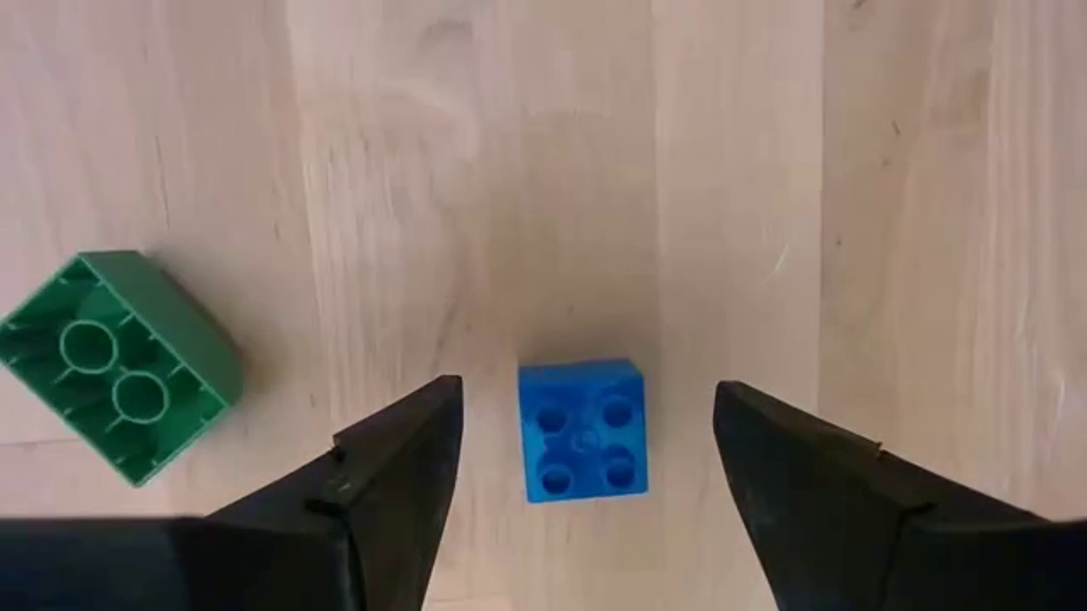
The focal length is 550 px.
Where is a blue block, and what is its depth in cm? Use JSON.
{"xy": [583, 399], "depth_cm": 12.9}
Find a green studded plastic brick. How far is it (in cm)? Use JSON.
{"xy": [114, 348], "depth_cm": 12.6}
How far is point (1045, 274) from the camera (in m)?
0.157
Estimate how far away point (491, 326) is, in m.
0.150
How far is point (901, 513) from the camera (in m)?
0.061
